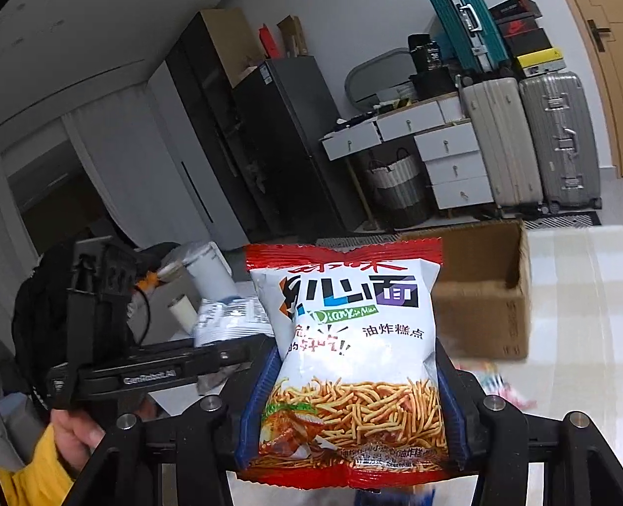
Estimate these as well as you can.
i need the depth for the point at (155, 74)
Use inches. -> Around 118.0 in
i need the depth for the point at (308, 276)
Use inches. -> Around 4.4 in
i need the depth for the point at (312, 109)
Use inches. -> Around 87.7 in
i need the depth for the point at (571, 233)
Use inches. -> Around 16.4 in
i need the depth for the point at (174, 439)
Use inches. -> Around 2.6 in
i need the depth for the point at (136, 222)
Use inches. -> Around 129.2 in
